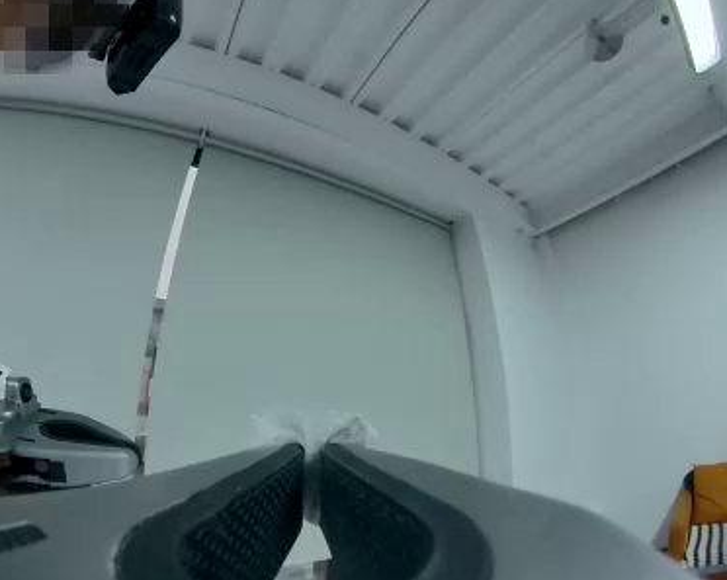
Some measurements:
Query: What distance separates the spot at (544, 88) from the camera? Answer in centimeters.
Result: 149.8 centimeters.
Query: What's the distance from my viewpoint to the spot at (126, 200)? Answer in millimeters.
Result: 997 millimeters.
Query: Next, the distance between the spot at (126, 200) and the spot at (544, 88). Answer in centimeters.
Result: 233.4 centimeters.
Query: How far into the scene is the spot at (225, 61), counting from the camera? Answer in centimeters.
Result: 119.6 centimeters.
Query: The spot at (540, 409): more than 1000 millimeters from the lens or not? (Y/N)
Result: Y.
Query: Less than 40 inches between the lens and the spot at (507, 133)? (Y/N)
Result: N.
